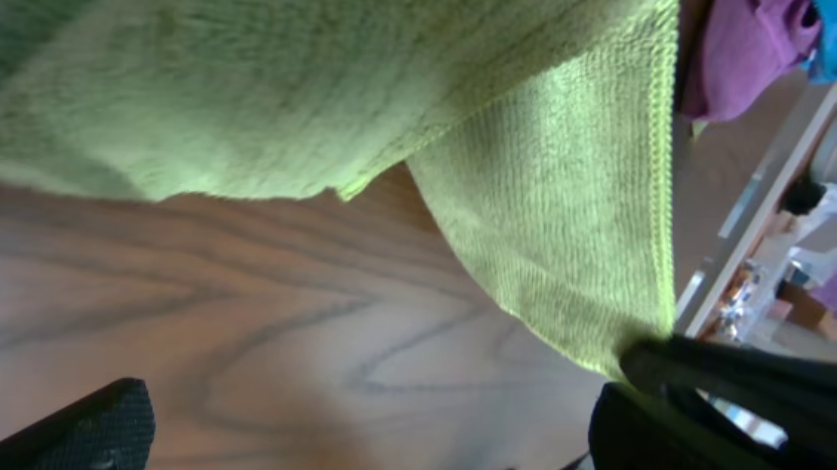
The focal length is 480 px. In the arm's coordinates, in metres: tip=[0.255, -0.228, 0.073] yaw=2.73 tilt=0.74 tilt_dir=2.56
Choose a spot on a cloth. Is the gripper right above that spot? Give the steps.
Cloth: at (763, 27)
Where the gripper would land: (181, 235)
Gap right in the image ≈ 0.437 m
Gap up in the image ≈ 0.022 m
Image right, in the arm's axes = (cos(yaw), sin(yaw)) = (cos(2.73), sin(2.73)) = (-0.916, 0.400)
Image up, in the arm's axes = (-sin(yaw), cos(yaw)) = (-0.400, -0.916)
Move = gap right * image right + gap up * image up = 0.437 * (-0.916, 0.400) + 0.022 * (-0.400, -0.916) = (-0.409, 0.155) m
Target = tip + move = (0.255, -0.228) + (-0.409, 0.155) = (-0.154, -0.073) m
Distance to move = sqrt((-0.409)^2 + 0.155^2) = 0.437 m
Lined up (within 0.02 m)? 0.437 >= 0.02, so no
